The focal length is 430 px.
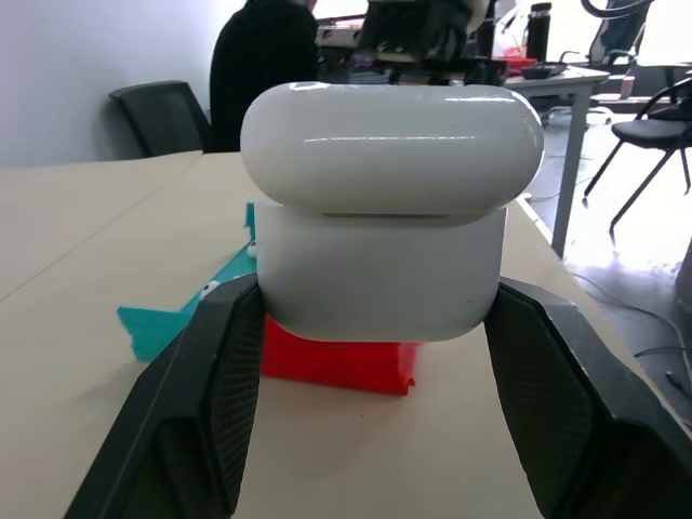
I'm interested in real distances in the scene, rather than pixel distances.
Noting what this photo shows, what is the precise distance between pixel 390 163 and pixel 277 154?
0.019 m

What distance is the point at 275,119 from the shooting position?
0.238 ft

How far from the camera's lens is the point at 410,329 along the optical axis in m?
0.087

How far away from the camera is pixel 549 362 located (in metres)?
0.068

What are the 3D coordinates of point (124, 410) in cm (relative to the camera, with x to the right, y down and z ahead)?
(-3.2, 2.1, 6.1)

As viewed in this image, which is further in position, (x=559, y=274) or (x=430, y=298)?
(x=559, y=274)

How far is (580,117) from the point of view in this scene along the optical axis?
118.4cm

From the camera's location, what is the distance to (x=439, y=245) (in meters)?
0.081

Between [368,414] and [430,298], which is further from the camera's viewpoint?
[368,414]

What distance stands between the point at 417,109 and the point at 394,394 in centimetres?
17.6

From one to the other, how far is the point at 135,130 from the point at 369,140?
1.104 m

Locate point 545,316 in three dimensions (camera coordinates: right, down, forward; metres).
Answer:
(0.034, 0.009, 0.072)

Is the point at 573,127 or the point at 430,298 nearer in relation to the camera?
the point at 430,298

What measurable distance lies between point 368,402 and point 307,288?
0.500 feet

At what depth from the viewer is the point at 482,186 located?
2.87 inches

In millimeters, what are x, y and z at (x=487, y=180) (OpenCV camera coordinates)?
(24, -14, 72)

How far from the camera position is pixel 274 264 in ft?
0.278

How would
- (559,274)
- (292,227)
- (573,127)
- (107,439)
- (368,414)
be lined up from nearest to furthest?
(107,439) → (292,227) → (368,414) → (559,274) → (573,127)

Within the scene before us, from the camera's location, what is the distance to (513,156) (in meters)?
0.071

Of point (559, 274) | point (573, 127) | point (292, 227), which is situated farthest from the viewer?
point (573, 127)

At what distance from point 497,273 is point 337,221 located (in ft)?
0.113

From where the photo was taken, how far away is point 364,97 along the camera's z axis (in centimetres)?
7.4
